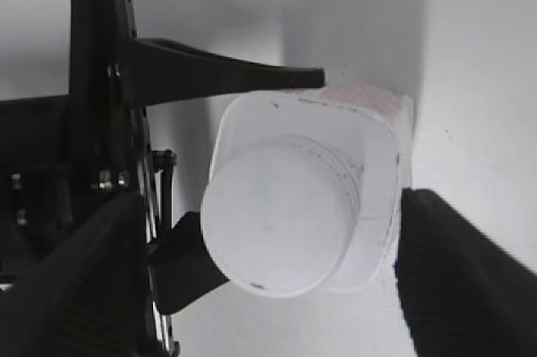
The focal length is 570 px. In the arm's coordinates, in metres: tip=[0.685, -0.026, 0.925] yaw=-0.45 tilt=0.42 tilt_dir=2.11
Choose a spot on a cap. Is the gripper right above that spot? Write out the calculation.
Cap: at (278, 221)
Spot straight below the gripper: (300, 203)
Error right in the image ≈ -0.005 m
Error up in the image ≈ -0.006 m
Image right, in the arm's axes = (cos(yaw), sin(yaw)) = (cos(-0.45), sin(-0.45)) = (0.900, -0.435)
Image up, in the arm's axes = (-sin(yaw), cos(yaw)) = (0.435, 0.900)
Move = error right × image right + error up × image up = -0.005 × (0.900, -0.435) + (-0.006) × (0.435, 0.900) = (-0.007, -0.003) m
New position = tip + move = (0.685, -0.026) + (-0.007, -0.003) = (0.678, -0.029) m
Length of the move = √((-0.007)² + (-0.003)²) = 0.008 m
Lined up (within 0.02 m)? 0.008 < 0.02, so yes
